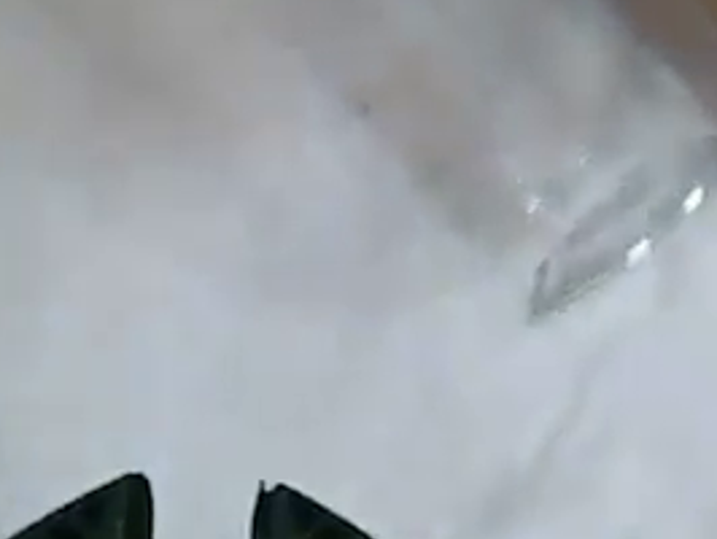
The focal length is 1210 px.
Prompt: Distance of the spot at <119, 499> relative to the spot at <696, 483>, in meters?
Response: 0.093 meters

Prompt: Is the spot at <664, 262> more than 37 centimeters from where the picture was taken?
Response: no

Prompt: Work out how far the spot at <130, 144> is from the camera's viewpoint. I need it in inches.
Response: 7.1 inches

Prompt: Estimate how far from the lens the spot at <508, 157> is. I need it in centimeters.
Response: 18.5 centimeters

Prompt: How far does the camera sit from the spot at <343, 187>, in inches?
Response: 7.2 inches

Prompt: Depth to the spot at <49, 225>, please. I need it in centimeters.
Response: 18.0 centimeters

